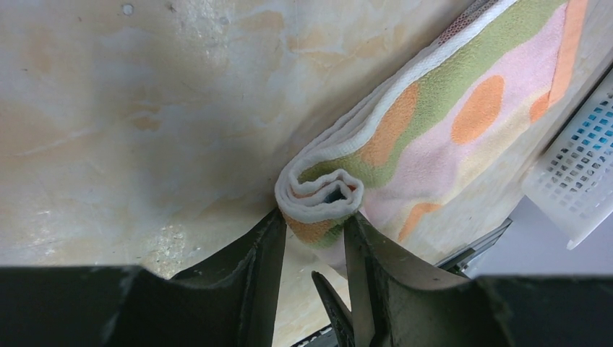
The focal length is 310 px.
What is the lateral distance, with direction, from the gripper tips to the cloth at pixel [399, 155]? No need to be exact.
Answer: 45 mm right
Along the approach direction, how far must the gripper still advance to reach the cloth? No need to be exact.
Answer: roughly 28 mm
